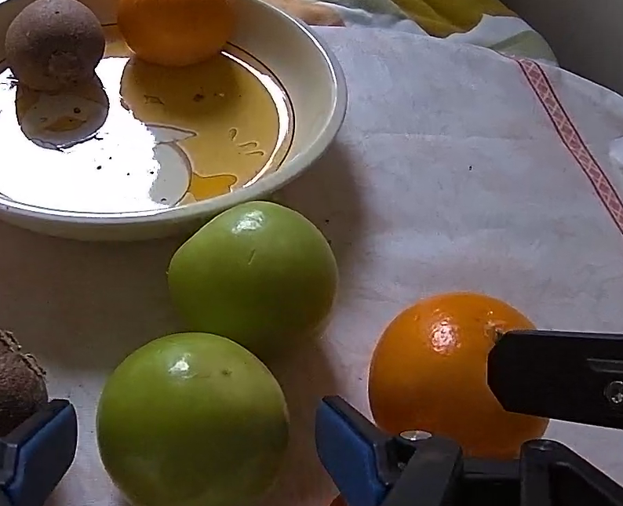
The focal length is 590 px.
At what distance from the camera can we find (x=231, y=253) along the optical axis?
0.173 m

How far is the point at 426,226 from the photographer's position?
26.3 centimetres

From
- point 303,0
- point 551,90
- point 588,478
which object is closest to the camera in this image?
point 588,478

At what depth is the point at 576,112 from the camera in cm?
36.0

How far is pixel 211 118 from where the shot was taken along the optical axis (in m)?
0.271

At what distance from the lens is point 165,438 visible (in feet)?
0.418

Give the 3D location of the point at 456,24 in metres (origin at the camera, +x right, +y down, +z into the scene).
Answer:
(0.217, -0.322, 0.777)

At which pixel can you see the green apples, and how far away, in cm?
[192,427], 12.9 cm

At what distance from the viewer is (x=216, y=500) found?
0.428 feet

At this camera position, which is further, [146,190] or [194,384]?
[146,190]

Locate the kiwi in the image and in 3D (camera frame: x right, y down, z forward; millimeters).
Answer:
(54, 44), at (-115, -99, 241)

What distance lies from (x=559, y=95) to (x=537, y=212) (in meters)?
0.129

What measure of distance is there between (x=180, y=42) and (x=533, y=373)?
0.228 meters

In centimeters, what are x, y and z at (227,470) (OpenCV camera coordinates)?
(-1.8, 5.1, 13.0)

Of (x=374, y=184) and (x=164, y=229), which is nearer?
(x=164, y=229)

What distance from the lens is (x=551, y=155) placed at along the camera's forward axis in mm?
327

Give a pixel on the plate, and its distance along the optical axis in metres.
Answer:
[122, 220], 0.182 metres

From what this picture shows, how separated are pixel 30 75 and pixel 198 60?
8.6 centimetres

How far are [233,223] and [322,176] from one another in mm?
99

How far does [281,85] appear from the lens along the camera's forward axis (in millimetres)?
293
